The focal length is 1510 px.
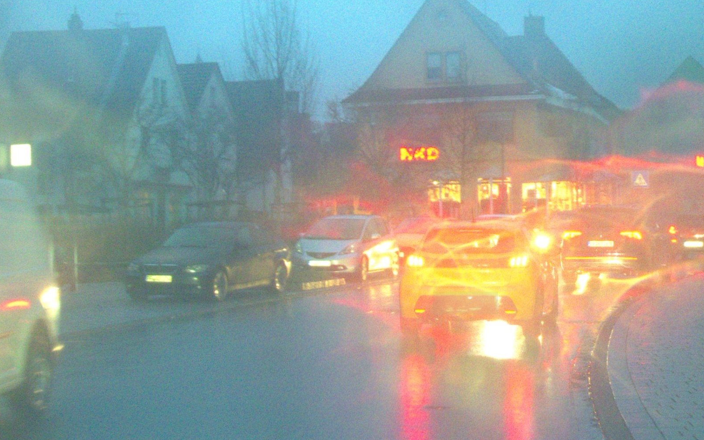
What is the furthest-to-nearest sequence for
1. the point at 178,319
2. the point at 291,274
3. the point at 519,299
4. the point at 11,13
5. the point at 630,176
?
the point at 630,176
the point at 291,274
the point at 178,319
the point at 11,13
the point at 519,299

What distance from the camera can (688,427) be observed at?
10388mm

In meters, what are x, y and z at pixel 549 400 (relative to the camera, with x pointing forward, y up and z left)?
(17.29, -2.05, -2.26)

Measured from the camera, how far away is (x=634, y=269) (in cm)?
3004

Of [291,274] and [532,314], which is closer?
[532,314]

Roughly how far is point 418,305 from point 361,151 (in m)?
37.7

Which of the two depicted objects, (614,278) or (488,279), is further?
(614,278)

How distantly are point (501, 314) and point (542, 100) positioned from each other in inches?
2284

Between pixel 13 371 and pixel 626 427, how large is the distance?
14.2 feet

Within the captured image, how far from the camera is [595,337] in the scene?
3029 cm

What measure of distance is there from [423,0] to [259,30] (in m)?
44.3

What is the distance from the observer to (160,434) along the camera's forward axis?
10.4 meters

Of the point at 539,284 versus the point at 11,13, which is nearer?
the point at 539,284

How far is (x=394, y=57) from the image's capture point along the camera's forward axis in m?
76.7

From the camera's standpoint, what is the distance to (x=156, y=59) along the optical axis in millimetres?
73196

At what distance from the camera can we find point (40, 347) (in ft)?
36.5

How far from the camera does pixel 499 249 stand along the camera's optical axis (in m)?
17.7

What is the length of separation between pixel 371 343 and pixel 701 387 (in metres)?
5.69

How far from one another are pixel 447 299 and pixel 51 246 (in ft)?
22.4

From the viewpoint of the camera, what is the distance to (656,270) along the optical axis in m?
30.0

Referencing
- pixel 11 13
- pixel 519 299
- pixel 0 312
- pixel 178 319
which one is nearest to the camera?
pixel 0 312

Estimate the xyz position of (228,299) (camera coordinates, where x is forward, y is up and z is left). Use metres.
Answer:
(26.86, -1.41, 2.20)

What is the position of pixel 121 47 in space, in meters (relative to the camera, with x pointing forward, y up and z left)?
(73.69, 8.33, 11.23)
